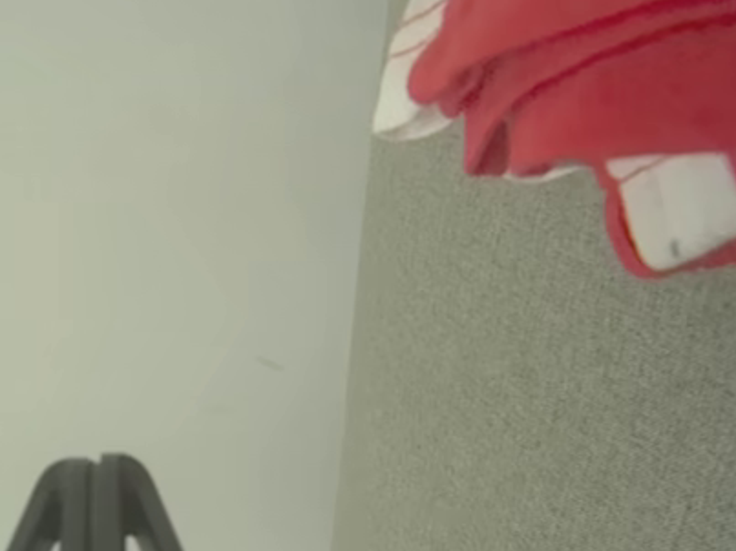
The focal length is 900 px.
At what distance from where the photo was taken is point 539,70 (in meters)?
0.146

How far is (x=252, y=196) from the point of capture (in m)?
0.586

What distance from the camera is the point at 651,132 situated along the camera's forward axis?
135 mm

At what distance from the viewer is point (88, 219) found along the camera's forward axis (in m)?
0.563

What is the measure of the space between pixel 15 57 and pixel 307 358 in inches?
10.36

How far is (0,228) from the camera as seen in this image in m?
0.550

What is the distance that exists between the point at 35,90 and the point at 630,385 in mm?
420

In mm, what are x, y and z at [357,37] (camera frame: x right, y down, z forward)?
(-11, -138, 583)

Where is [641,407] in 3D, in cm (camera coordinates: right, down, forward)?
(6.5, 3.3, 24.1)

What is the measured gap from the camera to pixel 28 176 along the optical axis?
0.549 metres

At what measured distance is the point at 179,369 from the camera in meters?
0.595

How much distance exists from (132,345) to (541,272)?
34.9 cm

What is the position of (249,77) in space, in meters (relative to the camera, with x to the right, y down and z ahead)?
(-0.073, -0.118, 0.573)

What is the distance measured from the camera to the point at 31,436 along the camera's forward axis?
1.886ft

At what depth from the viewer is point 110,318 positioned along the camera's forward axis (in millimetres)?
577
